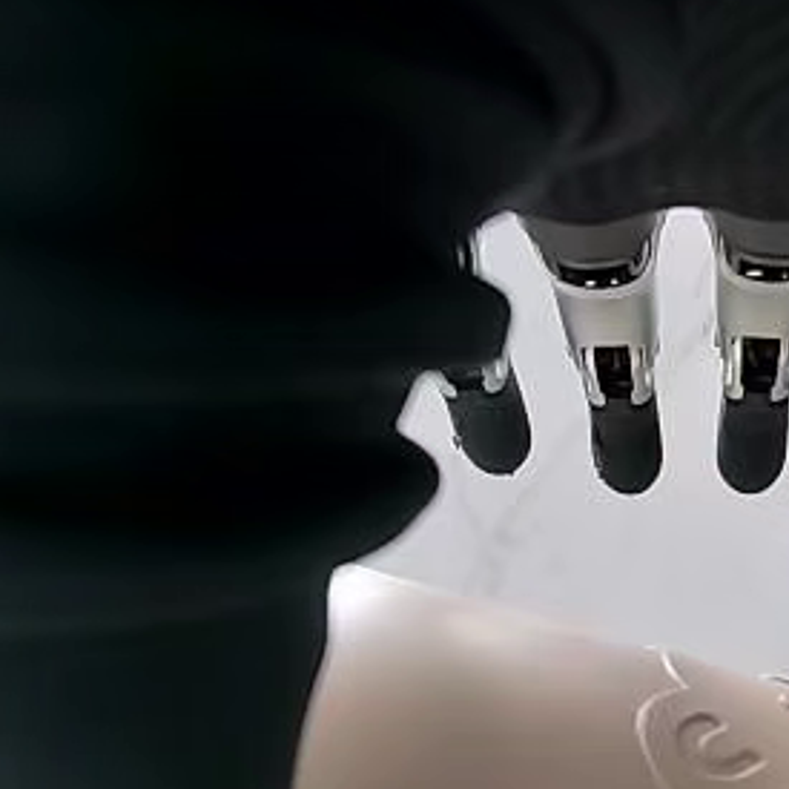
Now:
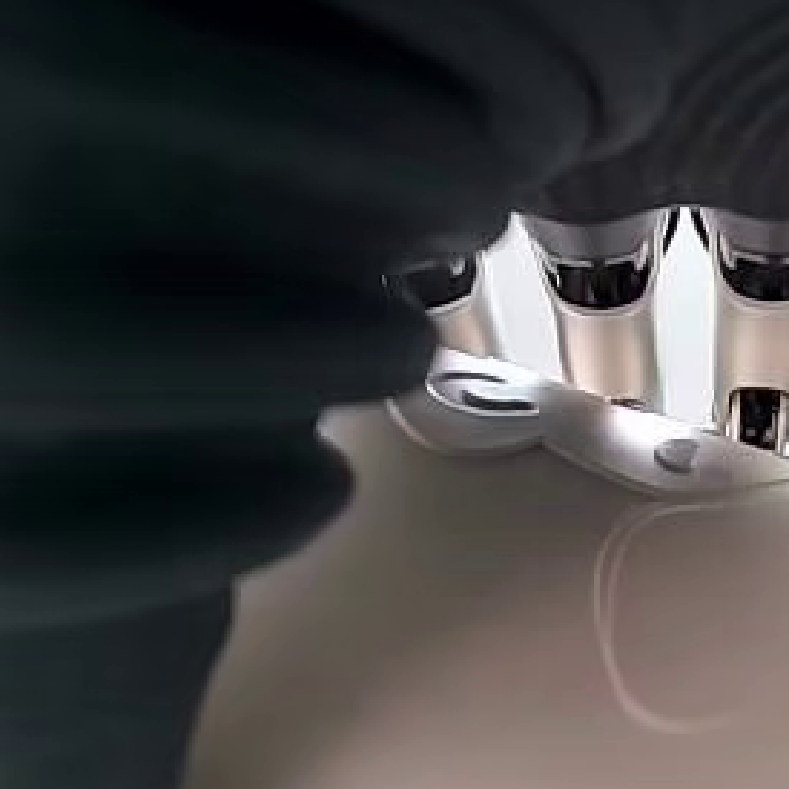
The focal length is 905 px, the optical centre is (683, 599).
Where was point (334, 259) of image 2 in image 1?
on the gripper
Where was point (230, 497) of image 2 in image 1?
on the gripper
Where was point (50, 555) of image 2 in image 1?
on the gripper
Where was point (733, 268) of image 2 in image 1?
on the gripper
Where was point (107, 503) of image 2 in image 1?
on the gripper
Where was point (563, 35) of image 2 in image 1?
on the gripper
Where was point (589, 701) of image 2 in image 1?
out of view
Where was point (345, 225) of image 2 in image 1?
on the gripper
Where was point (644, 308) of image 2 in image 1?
on the gripper
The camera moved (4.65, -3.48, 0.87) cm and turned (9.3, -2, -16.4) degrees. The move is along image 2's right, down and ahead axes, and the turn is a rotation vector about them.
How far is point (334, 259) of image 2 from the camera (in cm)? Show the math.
In image 1: it moves with the camera, so can't triangulate
Depth ~ 5.4 cm
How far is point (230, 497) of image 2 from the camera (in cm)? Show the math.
In image 1: it moves with the camera, so can't triangulate
Depth ~ 5.9 cm
